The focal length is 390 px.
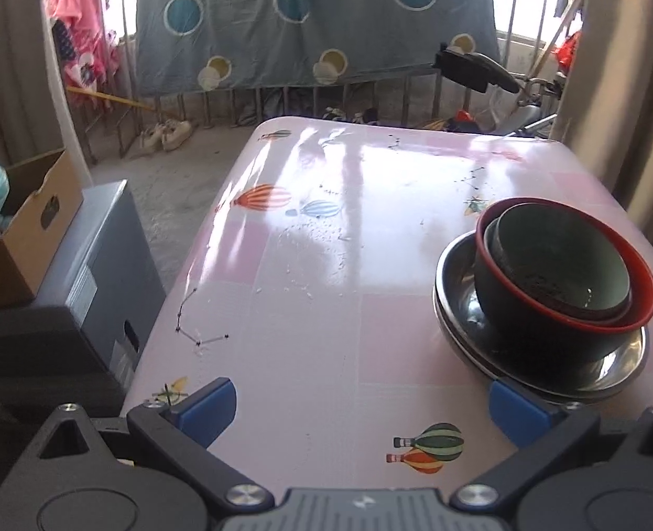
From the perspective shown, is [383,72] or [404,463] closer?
[404,463]

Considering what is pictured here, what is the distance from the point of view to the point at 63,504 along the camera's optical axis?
48 millimetres

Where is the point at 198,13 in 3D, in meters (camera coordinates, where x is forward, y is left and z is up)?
(1.592, 0.666, 1.259)

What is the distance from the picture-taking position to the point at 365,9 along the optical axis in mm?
1516

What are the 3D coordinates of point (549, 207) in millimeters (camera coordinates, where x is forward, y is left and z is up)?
(298, -192, 53)

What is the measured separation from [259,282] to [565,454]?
13.74 inches

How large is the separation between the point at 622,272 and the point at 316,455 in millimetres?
281

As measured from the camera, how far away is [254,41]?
5.527 ft

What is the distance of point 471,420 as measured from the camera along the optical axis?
0.889ft

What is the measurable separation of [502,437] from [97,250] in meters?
0.660

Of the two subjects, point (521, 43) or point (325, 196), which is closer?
point (325, 196)

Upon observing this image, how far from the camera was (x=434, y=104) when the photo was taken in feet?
6.009

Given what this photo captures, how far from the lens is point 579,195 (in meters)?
0.530

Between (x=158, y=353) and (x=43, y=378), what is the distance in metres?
0.468

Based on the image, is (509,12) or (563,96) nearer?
(563,96)

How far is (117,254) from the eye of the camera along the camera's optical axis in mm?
679

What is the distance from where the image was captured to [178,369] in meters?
0.311

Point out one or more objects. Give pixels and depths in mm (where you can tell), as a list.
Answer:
- red-rimmed bowl (563, 294)
- pink bench (306, 256): 418 mm
- green bowl (563, 256): 297 mm
